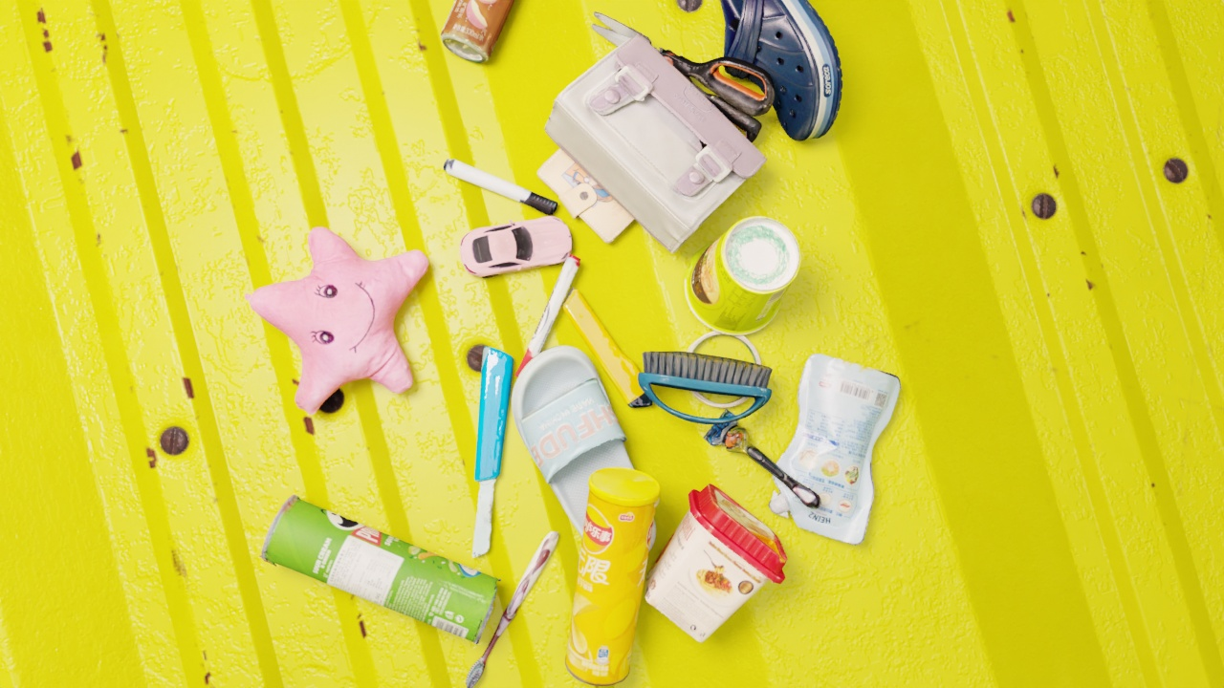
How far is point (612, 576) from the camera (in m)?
0.847
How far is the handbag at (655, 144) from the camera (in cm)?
92.9
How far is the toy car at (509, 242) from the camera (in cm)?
94.9
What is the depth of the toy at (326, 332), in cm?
91.0
